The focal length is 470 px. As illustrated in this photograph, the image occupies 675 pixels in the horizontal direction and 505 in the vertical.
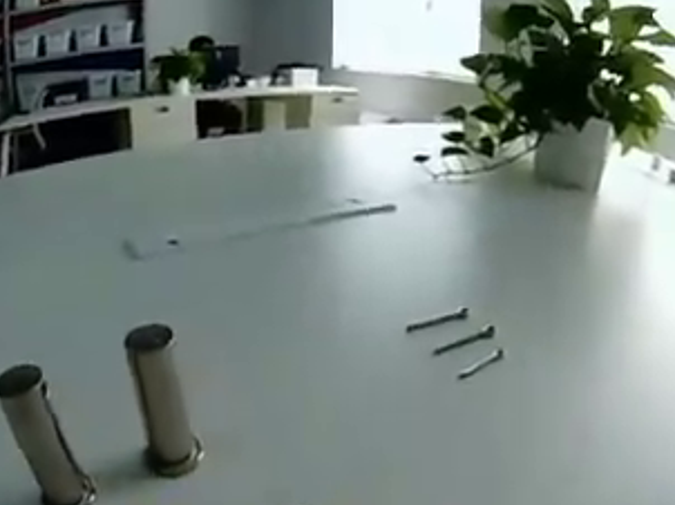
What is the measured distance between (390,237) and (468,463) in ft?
0.909

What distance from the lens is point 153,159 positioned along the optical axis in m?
0.781

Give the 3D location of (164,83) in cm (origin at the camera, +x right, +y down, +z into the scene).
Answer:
(-117.6, -122.1, 304.2)

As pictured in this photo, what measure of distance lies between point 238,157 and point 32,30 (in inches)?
187.91

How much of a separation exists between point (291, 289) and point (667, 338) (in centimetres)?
29.8

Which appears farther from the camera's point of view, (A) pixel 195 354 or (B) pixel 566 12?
(B) pixel 566 12

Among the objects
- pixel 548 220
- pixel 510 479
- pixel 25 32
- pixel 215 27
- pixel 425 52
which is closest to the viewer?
pixel 510 479

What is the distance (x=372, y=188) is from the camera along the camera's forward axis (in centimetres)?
61.4

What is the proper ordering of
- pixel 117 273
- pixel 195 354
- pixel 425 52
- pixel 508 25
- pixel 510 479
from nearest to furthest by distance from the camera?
pixel 510 479 → pixel 195 354 → pixel 117 273 → pixel 508 25 → pixel 425 52

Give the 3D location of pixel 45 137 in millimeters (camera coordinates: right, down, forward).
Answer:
(-2576, -1131, 3623)

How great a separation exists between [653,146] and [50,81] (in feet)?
16.721

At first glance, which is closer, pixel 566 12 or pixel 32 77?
pixel 566 12

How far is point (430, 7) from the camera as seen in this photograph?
3.128 meters

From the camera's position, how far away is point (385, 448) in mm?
202

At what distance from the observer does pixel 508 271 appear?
39.3 cm

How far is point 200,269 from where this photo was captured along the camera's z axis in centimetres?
36.8

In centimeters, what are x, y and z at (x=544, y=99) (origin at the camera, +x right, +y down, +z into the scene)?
(33.3, -25.2, 68.7)

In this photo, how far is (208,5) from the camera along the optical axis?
15.729 ft

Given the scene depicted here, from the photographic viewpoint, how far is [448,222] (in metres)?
0.502

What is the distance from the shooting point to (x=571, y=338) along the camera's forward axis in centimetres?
29.8

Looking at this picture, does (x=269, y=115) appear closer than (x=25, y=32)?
Yes

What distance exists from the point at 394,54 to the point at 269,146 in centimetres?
306.9

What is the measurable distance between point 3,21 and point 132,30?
1.458m
